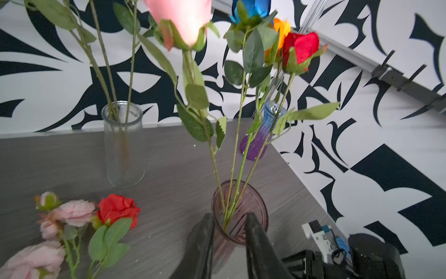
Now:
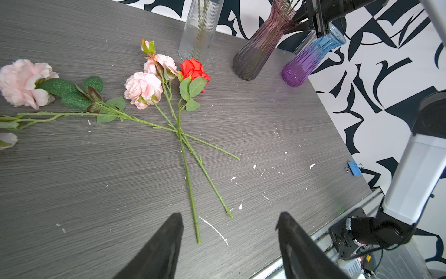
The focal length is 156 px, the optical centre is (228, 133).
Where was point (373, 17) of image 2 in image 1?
[309, 84]
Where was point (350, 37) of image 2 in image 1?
[296, 101]
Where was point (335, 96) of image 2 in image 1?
[301, 156]
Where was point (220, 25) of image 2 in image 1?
[167, 117]
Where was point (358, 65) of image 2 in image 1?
[311, 126]
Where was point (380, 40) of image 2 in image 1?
[322, 103]
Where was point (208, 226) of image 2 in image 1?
out of view
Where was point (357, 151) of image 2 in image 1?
[341, 215]
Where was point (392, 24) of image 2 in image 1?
[327, 89]
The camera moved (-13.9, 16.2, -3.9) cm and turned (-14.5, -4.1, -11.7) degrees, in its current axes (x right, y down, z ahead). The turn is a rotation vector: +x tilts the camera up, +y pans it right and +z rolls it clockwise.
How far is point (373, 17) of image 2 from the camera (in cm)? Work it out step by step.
Match in image 1: (309, 84)
Lens distortion: small, but non-square pixels can throw off triangulation
Depth ~ 63.0 cm
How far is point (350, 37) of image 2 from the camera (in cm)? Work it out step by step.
Match in image 1: (296, 101)
Lens distortion: small, but non-square pixels can throw off triangulation
Depth ~ 70.2 cm
